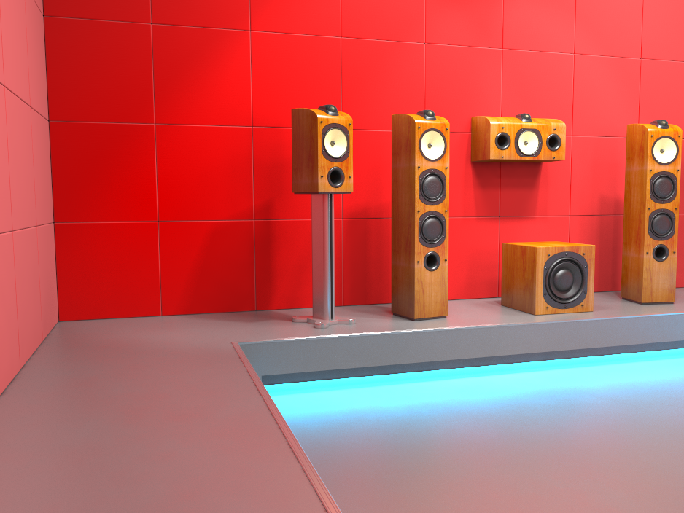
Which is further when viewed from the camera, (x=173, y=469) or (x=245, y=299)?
(x=245, y=299)

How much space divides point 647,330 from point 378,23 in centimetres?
221

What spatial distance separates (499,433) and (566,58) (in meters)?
2.61

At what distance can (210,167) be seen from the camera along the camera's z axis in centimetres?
344

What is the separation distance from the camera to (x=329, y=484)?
76.3 inches

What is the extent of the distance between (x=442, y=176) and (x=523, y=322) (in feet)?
2.71

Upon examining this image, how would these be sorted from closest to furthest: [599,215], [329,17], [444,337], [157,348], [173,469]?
[173,469] → [157,348] → [444,337] → [329,17] → [599,215]

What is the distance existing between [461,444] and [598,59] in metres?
2.87

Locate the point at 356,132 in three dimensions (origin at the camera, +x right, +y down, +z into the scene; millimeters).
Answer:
(80, -695, 3646)

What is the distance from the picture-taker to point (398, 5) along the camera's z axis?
12.0 ft

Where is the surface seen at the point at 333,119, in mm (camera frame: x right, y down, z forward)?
(-39, -644, 3039)

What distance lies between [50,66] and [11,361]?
1652 mm

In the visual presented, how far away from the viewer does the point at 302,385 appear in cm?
299

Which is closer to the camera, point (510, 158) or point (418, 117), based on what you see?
point (418, 117)

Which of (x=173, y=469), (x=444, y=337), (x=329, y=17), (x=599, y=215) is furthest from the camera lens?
(x=599, y=215)

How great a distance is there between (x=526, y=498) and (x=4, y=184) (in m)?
1.94

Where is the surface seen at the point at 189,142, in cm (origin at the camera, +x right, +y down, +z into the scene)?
(-79, -60, 340)

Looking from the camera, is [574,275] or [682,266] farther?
[682,266]

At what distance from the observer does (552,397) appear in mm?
2776

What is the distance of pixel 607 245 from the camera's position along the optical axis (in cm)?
418

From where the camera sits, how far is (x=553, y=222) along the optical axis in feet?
13.3

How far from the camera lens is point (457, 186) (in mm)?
3847

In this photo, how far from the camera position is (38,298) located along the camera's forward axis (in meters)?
2.74
